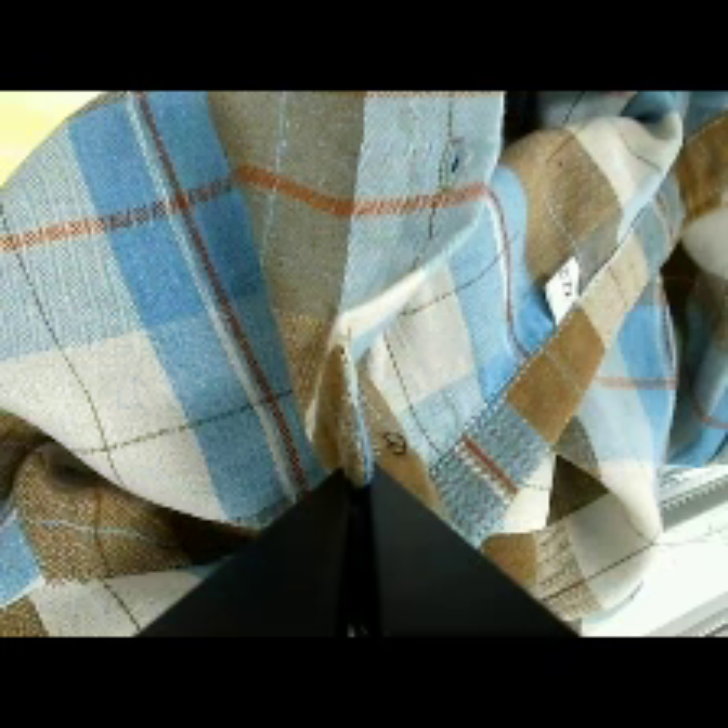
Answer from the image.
Operator: Depth reading at point (x=700, y=609), in cm? Round it.
Robot: 44
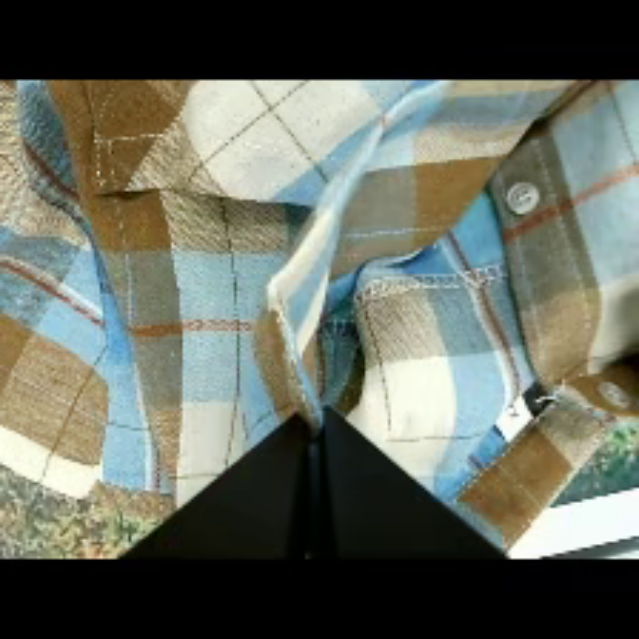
Operator: Depth reading at point (x=27, y=280), in cm? Round it.
Robot: 29
